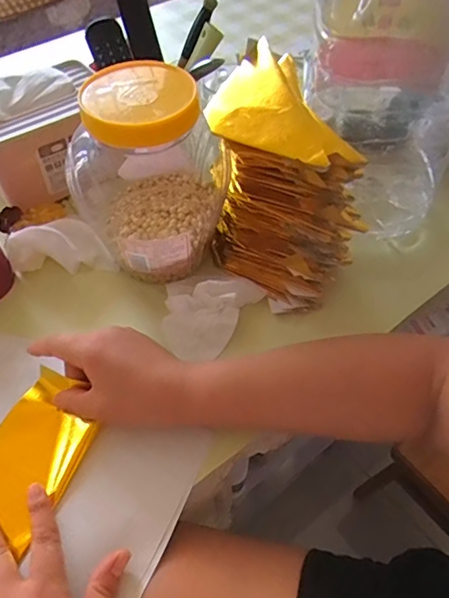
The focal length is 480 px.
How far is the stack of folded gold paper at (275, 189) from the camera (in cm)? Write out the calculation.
Endpoints: (264, 36), (279, 301)
True size ~ 25.6 cm
Size in the image = sqrt((279 - 264)**2 + (301 - 36)**2) = 265 px
Depth = focal length * true size / size in the image = 480 * 25.6 / 265 = 46.4 cm
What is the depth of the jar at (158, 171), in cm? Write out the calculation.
Endpoints: (147, 60), (147, 281)
True size ~ 21.1 cm
Size in the image = 281 - 60 = 221 px
Depth = focal length * true size / size in the image = 480 * 21.1 / 221 = 45.8 cm
